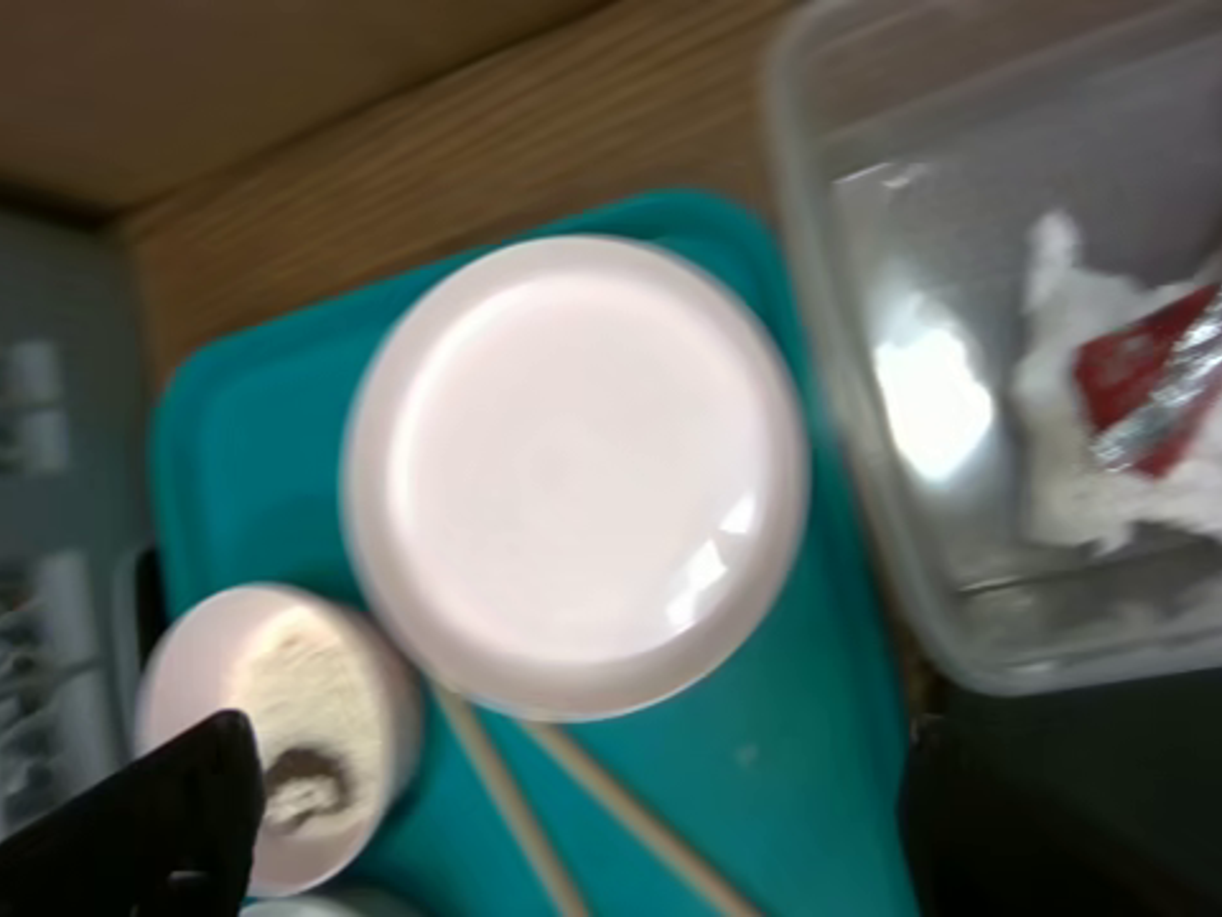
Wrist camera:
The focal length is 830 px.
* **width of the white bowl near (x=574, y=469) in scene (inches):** 7
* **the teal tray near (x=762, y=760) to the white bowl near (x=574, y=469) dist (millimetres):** 131
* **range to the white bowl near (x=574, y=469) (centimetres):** 34
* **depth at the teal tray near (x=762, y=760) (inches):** 12
